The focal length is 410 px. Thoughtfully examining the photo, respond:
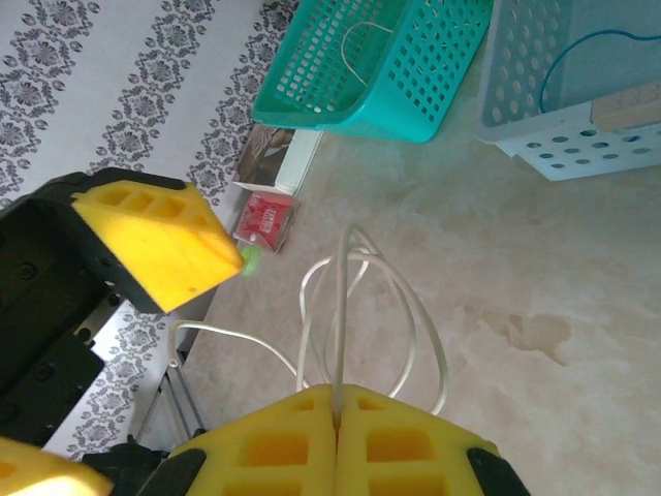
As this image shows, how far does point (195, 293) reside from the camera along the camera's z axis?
6.22 inches

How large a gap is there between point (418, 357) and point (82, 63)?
60.0 cm

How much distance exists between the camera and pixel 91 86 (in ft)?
1.901

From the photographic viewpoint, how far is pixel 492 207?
0.311m

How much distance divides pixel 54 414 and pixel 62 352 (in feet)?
0.073

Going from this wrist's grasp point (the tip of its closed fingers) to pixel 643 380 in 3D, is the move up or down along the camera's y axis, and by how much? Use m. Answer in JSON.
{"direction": "down", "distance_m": 0.030}

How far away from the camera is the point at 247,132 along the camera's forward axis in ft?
2.332

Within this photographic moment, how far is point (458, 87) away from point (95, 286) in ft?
1.134

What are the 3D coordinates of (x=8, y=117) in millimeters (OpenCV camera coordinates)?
(-433, -182, 540)

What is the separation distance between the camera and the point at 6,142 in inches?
21.45

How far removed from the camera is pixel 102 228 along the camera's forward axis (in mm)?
148

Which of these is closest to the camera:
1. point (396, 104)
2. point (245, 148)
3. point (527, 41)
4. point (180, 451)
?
point (180, 451)

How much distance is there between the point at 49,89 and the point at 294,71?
0.347m

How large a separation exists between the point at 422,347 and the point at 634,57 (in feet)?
0.797

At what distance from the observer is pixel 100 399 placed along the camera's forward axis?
0.683 metres

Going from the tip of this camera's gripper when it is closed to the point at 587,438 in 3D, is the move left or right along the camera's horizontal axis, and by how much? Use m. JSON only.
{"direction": "right", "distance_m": 0.136}

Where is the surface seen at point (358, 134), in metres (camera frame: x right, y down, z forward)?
(0.032, -0.134, 0.465)

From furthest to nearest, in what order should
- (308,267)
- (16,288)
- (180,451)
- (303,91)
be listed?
(303,91), (308,267), (16,288), (180,451)

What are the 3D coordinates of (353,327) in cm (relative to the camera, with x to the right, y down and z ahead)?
(2.2, 7.1, 38.6)

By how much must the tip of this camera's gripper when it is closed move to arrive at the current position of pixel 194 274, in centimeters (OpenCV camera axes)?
(-5.1, -2.7, 5.6)

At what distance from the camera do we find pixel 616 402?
210 mm

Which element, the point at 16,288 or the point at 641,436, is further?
the point at 641,436

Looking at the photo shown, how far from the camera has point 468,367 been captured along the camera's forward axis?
0.282m

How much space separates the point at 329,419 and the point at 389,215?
339 millimetres

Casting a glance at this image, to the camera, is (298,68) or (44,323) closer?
(44,323)

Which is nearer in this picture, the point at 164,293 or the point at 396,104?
the point at 164,293

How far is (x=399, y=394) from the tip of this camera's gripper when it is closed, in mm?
244
